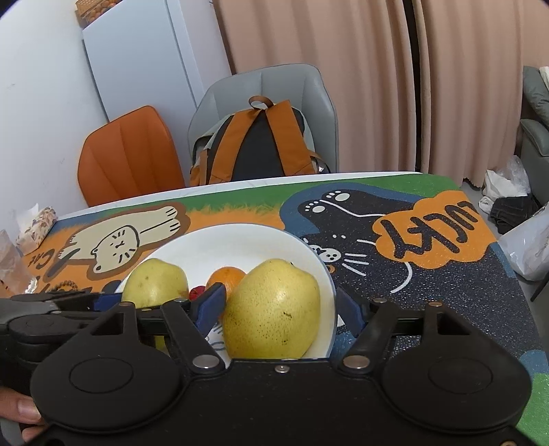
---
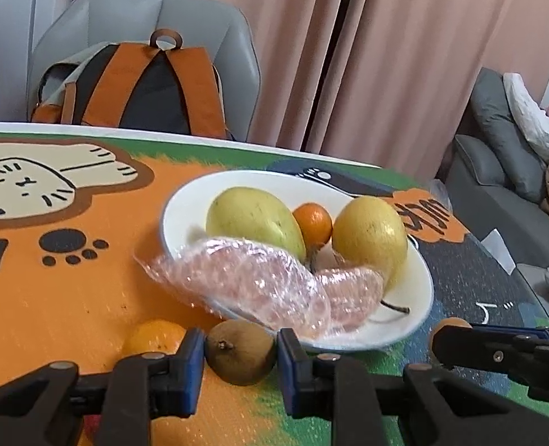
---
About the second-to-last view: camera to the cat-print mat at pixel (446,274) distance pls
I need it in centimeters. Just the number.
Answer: 20
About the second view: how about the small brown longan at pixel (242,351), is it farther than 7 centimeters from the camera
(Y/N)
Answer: Y
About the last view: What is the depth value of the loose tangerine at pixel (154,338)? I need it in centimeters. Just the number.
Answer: 20
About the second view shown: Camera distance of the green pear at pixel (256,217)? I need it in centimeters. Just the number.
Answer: 27
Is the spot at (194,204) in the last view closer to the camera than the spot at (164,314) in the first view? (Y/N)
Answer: N
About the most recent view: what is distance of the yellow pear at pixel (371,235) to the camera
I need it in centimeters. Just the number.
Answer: 30
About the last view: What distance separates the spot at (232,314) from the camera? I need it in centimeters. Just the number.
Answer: 22
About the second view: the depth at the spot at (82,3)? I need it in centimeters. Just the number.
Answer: 72
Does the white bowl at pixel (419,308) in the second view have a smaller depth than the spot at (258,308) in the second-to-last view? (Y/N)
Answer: N
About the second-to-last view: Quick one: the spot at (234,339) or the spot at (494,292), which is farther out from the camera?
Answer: spot at (494,292)
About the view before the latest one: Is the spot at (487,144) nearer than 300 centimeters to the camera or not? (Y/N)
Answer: Y
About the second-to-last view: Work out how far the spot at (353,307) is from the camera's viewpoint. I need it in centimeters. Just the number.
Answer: 10
